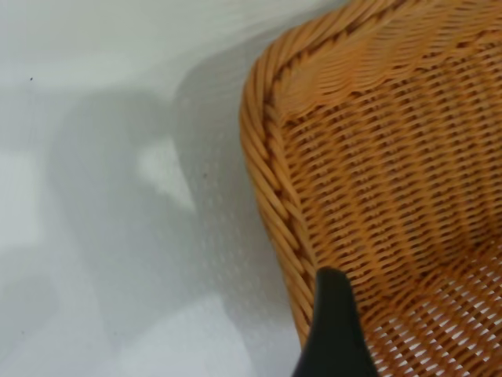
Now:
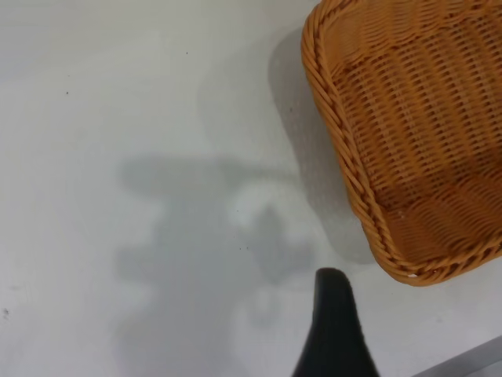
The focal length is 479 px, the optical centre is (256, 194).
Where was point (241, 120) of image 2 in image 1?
[125, 191]
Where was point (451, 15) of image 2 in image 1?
[432, 54]
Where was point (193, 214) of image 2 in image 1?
[40, 344]
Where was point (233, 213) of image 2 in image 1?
[108, 337]
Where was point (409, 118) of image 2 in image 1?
[369, 194]
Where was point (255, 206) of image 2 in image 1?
[145, 324]
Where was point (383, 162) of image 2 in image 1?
[332, 256]
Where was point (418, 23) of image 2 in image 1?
[391, 64]
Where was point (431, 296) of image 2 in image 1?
out of view
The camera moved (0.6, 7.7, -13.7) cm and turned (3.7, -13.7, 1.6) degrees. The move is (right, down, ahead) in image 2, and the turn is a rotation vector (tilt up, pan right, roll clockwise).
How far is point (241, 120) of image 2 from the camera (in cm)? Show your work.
Same point in image 1: (125, 191)
Lens distortion: small
With the camera's turn undone = (125, 191) rotated by (-3.7, 13.7, -1.6) degrees = (243, 224)
Parallax in y = 224 - 120 = 104 px
Pixels from centre = 224 - 194 = 30 px
Depth = (focal length * move down - pixels from centre * move ahead) / parallax = (479 * 7.7 - 30 * (-13.7)) / 104 = (3688.3 - (-411)) / 104 = 4099.3 / 104 = 39.4 cm
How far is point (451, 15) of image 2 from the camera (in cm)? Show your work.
Same point in image 1: (432, 54)
Lens distortion: small
With the camera's turn undone = (432, 54) rotated by (-3.7, 13.7, -1.6) degrees = (568, 65)
Parallax in x = 568 - 451 = 117 px
Pixels from centre = 568 - 256 = 312 px
Depth = (focal length * move right - pixels from centre * move ahead) / parallax = (479 * 0.6 - 312 * (-13.7)) / 117 = (287.4 - (-4274.4)) / 117 = 4561.8 / 117 = 39.0 cm
